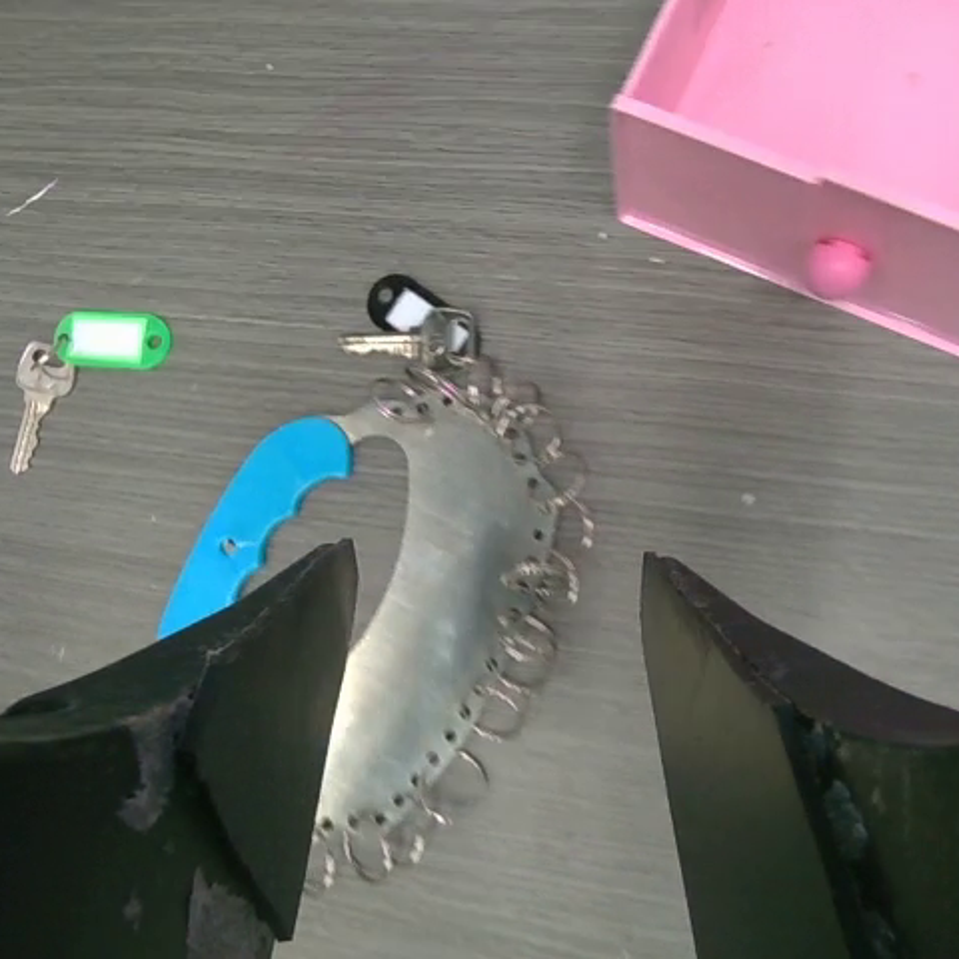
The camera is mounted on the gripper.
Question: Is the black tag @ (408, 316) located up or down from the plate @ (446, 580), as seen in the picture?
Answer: up

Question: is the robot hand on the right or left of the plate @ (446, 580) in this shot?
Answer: right

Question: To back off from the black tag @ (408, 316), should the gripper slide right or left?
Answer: right

